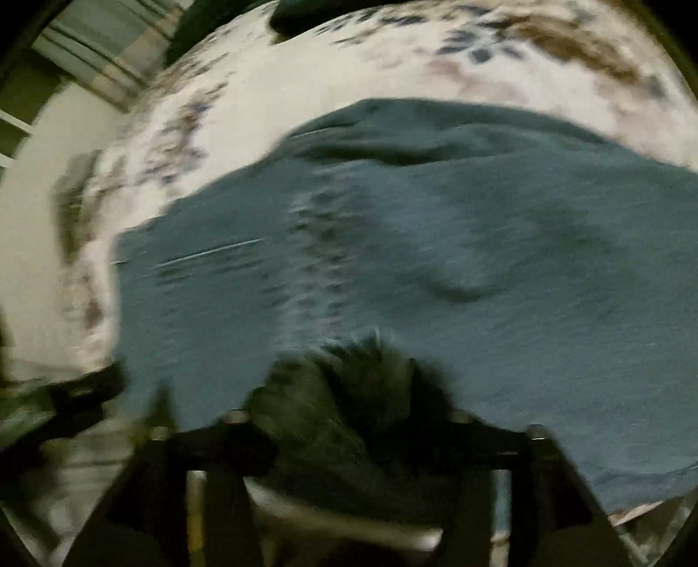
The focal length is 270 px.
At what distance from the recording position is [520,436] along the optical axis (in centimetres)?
6.2

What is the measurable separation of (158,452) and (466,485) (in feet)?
0.277

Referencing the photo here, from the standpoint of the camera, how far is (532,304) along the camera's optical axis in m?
0.106

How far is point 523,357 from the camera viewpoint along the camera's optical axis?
0.334ft

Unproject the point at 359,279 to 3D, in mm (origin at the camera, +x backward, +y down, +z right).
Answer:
(-129, -7, 6)

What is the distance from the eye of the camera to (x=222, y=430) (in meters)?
0.070

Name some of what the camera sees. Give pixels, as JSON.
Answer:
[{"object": "pants", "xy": [436, 244]}, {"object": "plaid cloth", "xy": [105, 48]}]

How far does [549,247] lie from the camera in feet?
0.344

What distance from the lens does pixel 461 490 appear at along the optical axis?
49 millimetres

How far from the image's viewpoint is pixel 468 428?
0.232 ft

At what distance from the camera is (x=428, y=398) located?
9.0 cm

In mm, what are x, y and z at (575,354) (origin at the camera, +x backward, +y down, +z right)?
(-90, 28, 107)

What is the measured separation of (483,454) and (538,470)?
0.018m
